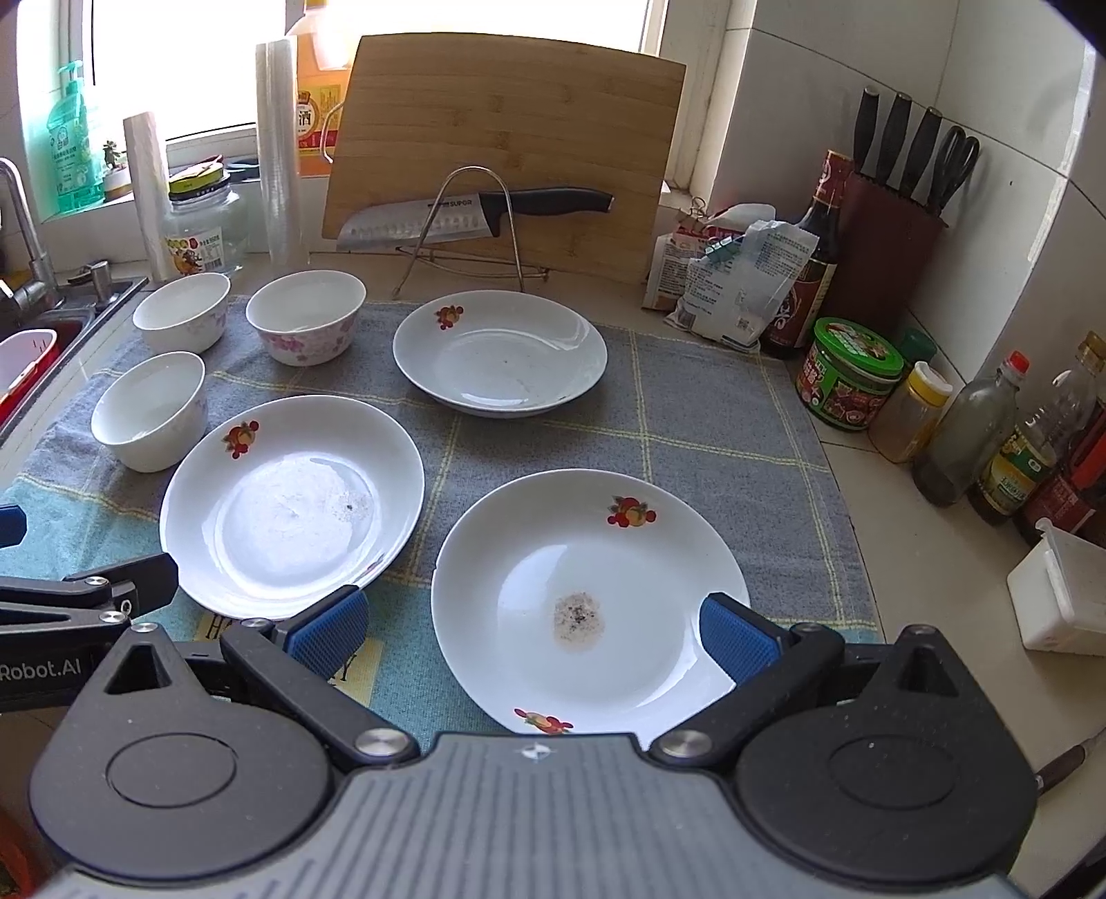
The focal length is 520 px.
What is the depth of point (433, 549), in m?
0.320
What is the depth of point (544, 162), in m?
0.446
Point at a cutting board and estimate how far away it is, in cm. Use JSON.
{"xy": [547, 113], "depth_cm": 42.2}
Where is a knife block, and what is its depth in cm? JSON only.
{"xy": [889, 235], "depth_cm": 40.5}
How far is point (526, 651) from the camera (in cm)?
27.5
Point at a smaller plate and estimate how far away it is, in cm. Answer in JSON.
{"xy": [493, 354], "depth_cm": 45.7}
